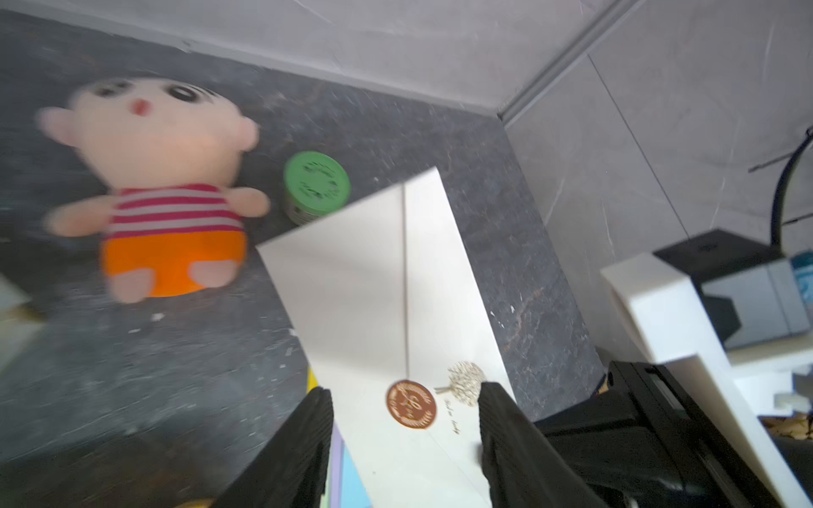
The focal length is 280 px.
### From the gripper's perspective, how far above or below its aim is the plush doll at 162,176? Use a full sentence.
From the hand camera's perspective, the plush doll at 162,176 is offset from the gripper centerline by 1.2 inches up.

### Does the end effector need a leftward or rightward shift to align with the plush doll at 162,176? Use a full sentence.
Relative to my fingers, the plush doll at 162,176 is on my left.

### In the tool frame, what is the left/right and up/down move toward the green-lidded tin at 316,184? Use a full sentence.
The horizontal and vertical correction to target the green-lidded tin at 316,184 is 3.8 inches to the left and 0.1 inches up.

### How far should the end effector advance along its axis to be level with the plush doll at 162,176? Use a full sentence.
Along where the gripper points, the separation between its tips and the plush doll at 162,176 is 6.2 inches.

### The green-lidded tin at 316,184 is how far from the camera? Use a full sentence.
From the viewpoint of this photo, the green-lidded tin at 316,184 is 12.1 inches away.

